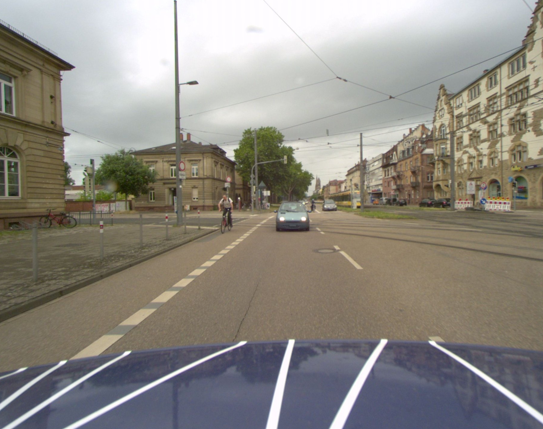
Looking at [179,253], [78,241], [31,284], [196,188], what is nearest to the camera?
[31,284]

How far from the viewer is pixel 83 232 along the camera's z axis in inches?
598

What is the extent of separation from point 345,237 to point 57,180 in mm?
17831

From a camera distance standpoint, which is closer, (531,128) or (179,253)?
(179,253)

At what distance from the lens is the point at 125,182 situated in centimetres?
3880

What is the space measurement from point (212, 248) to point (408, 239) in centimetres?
743

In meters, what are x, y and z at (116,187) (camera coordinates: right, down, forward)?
(-20.72, -3.69, 38.57)

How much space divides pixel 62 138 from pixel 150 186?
2890 cm

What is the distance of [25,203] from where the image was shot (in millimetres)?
16072

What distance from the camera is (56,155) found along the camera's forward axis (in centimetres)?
1786

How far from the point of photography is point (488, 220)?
1740 centimetres

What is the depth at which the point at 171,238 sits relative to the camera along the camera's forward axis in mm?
12182

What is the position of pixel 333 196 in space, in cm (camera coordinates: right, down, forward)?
(1695, -477, 7156)

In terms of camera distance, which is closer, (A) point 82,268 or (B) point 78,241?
(A) point 82,268

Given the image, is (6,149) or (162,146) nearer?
(6,149)

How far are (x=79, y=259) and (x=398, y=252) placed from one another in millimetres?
9220

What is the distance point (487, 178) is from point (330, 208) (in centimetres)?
2229

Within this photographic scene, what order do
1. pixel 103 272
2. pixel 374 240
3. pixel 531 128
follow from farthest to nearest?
pixel 531 128 → pixel 374 240 → pixel 103 272

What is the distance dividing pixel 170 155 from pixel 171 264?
137 feet

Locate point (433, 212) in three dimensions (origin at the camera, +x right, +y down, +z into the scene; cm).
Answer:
(1700, -20, 2718)

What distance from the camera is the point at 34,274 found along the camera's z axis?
677 cm

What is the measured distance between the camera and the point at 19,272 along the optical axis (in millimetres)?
6971

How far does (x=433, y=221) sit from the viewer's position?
709 inches
